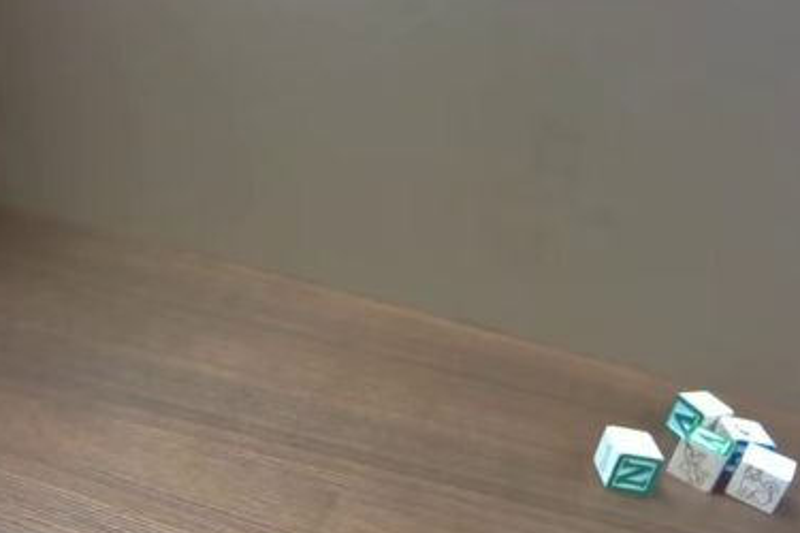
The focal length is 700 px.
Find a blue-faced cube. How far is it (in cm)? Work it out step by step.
Position in the image: (698, 406)
Edge pixels: (668, 421), (717, 401)
Apparent span = sqrt((717 - 668)**2 + (421 - 401)**2) = 53 px
Real span ~ 3.7 cm
Depth = focal length * real span / apparent span = 700 * 3.7 / 53 = 48.9 cm
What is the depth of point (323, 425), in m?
0.450
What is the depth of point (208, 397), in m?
0.455
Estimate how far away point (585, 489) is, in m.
0.434
